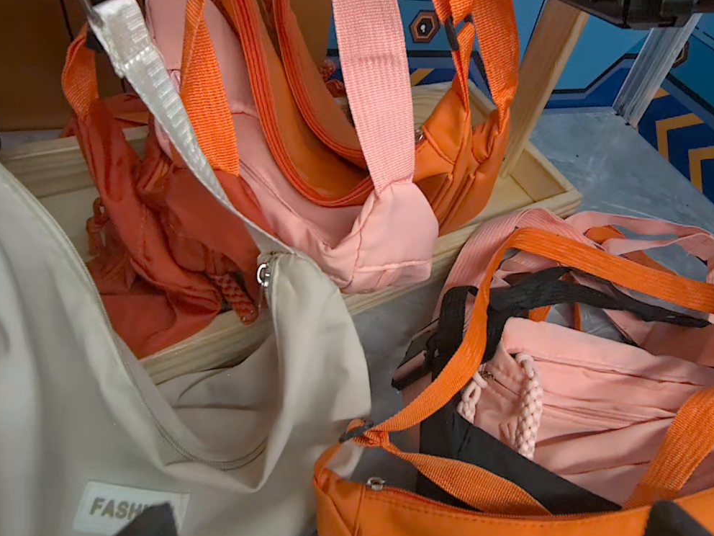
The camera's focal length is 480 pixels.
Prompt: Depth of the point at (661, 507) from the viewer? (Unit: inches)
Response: approximately 3.5 in

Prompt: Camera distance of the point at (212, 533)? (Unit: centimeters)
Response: approximately 30.4 cm

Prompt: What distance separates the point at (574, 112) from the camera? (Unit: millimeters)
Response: approximately 802 mm

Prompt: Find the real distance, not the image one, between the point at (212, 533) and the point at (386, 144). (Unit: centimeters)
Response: approximately 23.9 cm

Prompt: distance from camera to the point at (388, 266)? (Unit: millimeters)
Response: approximately 316 mm

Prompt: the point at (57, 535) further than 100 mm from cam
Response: yep

